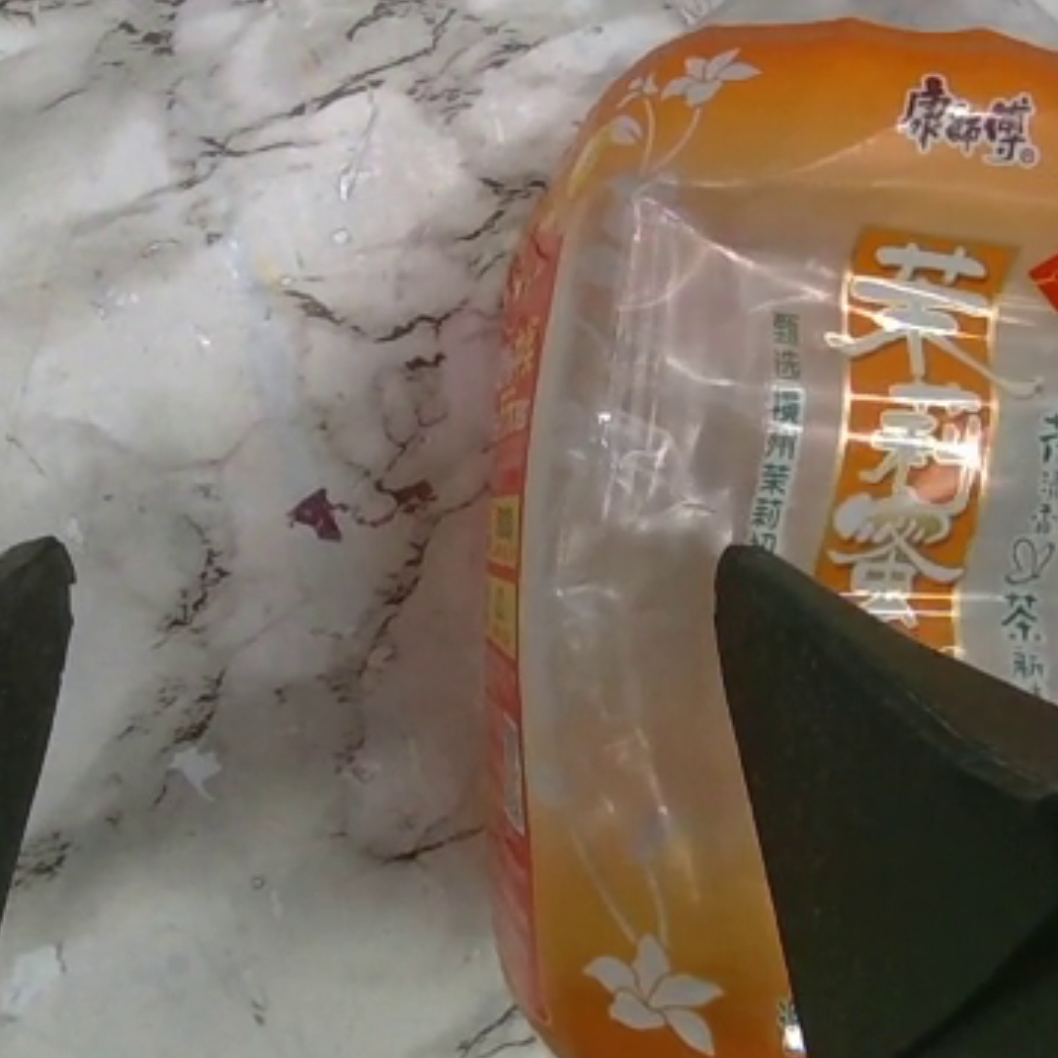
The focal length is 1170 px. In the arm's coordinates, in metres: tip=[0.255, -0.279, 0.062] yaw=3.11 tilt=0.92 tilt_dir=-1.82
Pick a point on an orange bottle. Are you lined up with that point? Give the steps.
Orange bottle: pixel (884, 300)
Spot straight below the gripper: (321, 543)
Gap right in the picture ≈ 0.060 m
Gap up in the picture ≈ 0.034 m
Picture right, in the arm's axes = (cos(yaw), sin(yaw)) = (cos(3.11), sin(3.11)) = (-1.000, 0.032)
Picture up, in the arm's axes = (-sin(yaw), cos(yaw)) = (-0.032, -1.000)
Move = gap right * picture right + gap up * picture up = 0.060 * (-1.000, 0.032) + 0.034 * (-0.032, -1.000) = (-0.061, -0.032) m
Goal = tip + move = (0.255, -0.279) + (-0.061, -0.032) = (0.194, -0.311) m
Length of the move = sqrt((-0.061)^2 + (-0.032)^2) = 0.069 m
Lined up (within 0.02 m)? 0.069 >= 0.02, so no
